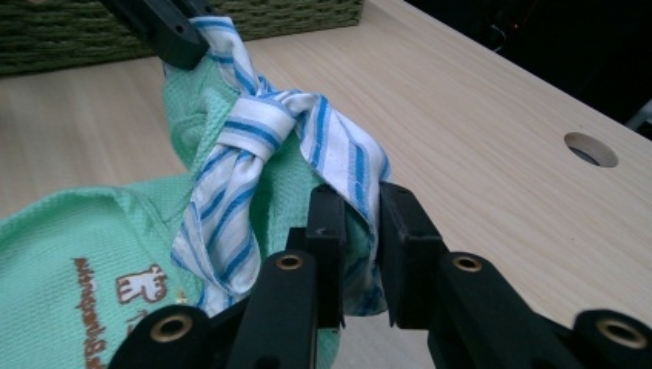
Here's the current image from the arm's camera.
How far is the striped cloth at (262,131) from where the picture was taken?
3.5 in
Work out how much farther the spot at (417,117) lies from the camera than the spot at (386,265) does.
8.7 in
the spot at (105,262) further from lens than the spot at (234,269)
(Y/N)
Y
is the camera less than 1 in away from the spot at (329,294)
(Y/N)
N
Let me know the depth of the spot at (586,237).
9.5 in
